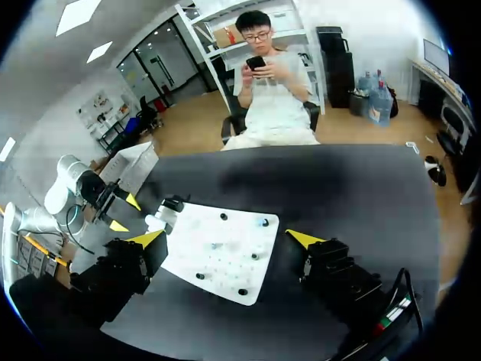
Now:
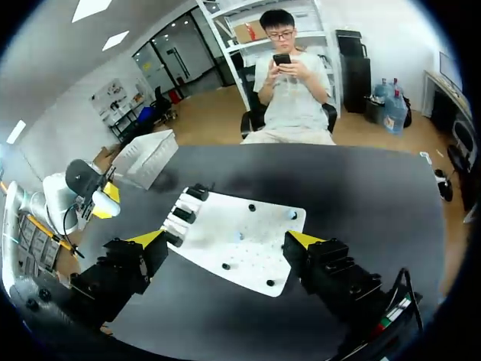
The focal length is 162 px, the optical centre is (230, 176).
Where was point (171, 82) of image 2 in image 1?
[156, 91]
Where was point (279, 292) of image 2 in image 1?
[253, 301]
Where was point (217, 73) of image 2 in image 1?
[201, 79]
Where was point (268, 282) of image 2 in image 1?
[240, 291]
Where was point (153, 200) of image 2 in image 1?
[136, 213]
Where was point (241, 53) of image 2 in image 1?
[222, 58]
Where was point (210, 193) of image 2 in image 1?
[185, 204]
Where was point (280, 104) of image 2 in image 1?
[260, 106]
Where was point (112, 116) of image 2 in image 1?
[99, 129]
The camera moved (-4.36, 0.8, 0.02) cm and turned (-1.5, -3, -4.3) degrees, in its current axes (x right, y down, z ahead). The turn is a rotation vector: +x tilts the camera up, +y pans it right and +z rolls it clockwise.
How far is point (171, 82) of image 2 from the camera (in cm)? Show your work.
In image 1: (156, 91)
Lens distortion: too large to triangulate
Depth by eye ≈ 401.0 cm
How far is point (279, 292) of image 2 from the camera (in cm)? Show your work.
In image 1: (253, 301)
Lens distortion: too large to triangulate
Depth by eye ≈ 18.8 cm
